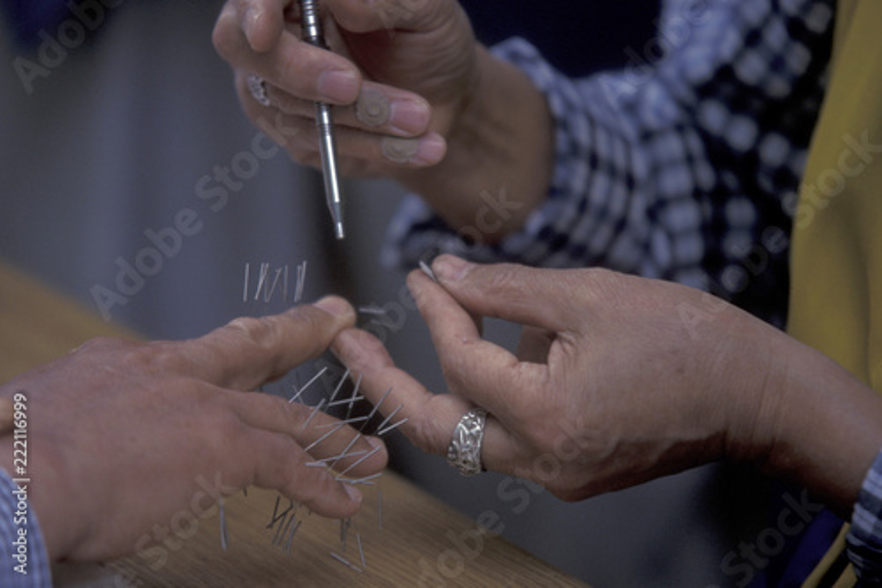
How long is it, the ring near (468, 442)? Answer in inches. 0.8 inches
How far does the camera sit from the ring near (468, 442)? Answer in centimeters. 42.5 centimeters
